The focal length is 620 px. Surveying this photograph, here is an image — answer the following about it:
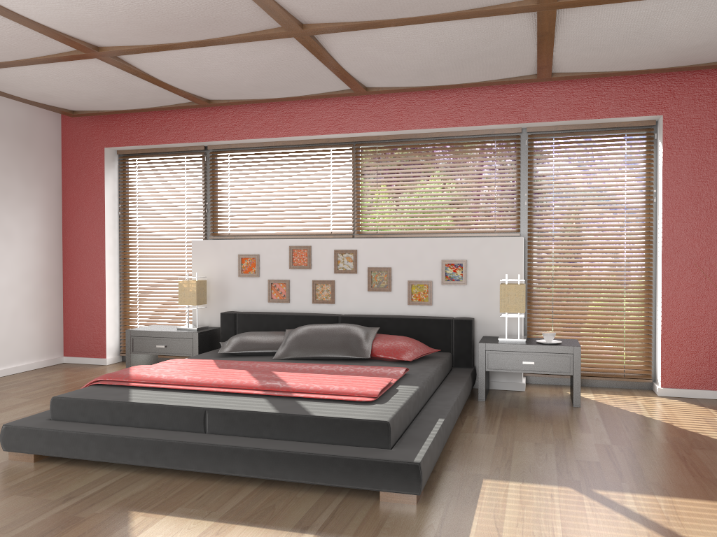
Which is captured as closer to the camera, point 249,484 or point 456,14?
point 249,484

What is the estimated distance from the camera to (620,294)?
4903mm

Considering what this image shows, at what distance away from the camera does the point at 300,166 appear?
5.63 meters

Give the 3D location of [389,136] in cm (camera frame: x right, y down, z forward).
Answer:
(27, -114, 536)

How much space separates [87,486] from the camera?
9.29 ft

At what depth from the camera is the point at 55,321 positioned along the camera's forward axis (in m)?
6.05

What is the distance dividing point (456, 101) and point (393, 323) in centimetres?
188

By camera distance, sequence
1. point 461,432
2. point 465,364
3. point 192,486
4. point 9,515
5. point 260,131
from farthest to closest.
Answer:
point 260,131, point 465,364, point 461,432, point 192,486, point 9,515

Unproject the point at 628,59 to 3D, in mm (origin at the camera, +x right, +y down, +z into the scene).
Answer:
(1760, -1363, 4049)

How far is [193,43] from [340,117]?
173 centimetres

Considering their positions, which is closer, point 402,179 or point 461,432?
point 461,432

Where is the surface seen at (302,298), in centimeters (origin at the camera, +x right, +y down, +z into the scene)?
(-48, 26, 533)

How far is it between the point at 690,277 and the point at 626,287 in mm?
460

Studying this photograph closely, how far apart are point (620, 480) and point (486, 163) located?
2.94m

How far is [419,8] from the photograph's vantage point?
3248mm

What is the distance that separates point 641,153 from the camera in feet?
15.8

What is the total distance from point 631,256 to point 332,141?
8.73 feet

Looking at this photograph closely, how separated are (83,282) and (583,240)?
15.2 ft

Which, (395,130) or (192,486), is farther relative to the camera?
(395,130)

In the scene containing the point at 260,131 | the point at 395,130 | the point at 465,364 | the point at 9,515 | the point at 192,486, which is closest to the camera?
the point at 9,515

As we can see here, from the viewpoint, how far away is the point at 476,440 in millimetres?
3526

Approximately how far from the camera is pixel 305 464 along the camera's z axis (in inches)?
107

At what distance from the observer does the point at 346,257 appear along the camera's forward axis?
522cm
